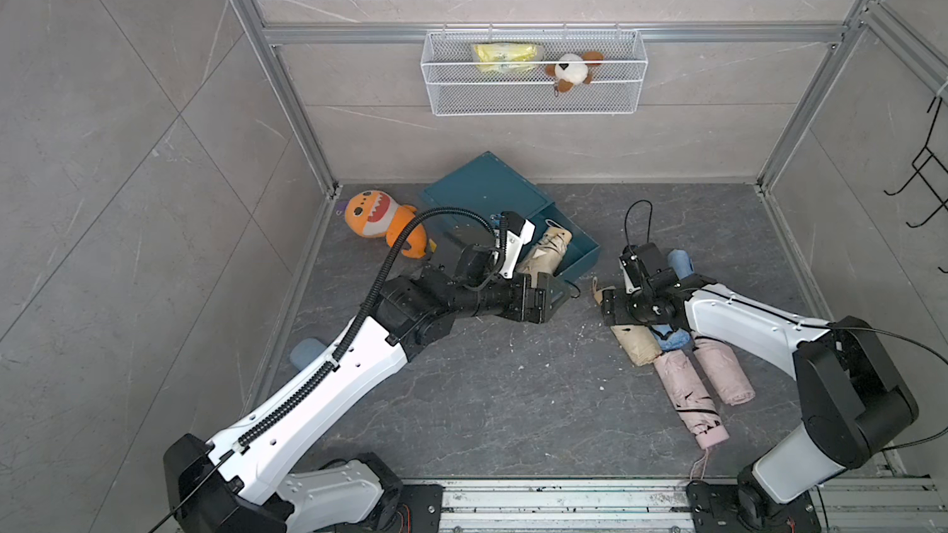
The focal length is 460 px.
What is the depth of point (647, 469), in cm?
79.5
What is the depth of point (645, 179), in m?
1.27
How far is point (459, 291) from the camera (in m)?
0.56
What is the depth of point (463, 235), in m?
0.53
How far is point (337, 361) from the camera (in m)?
0.46
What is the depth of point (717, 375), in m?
0.87
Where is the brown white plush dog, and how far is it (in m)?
(571, 69), 0.870 m
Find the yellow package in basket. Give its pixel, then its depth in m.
(489, 56), 0.854 m
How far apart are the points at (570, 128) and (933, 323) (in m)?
0.79
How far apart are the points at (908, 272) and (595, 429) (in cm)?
63.7
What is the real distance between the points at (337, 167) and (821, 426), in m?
1.18
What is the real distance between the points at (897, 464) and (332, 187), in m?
1.38
